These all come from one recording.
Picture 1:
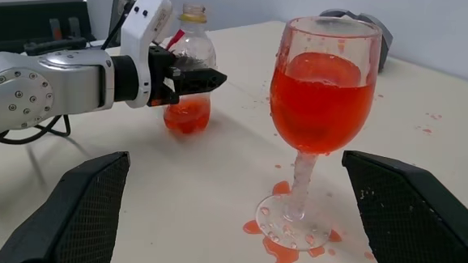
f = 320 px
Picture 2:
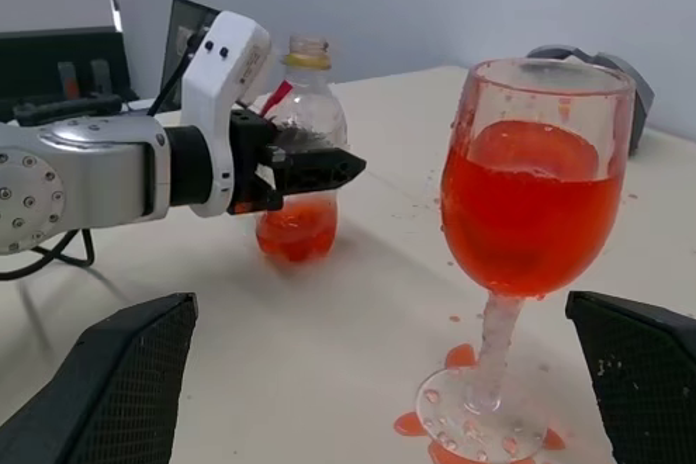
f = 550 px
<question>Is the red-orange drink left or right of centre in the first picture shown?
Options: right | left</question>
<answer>right</answer>
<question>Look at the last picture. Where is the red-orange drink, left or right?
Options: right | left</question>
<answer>right</answer>
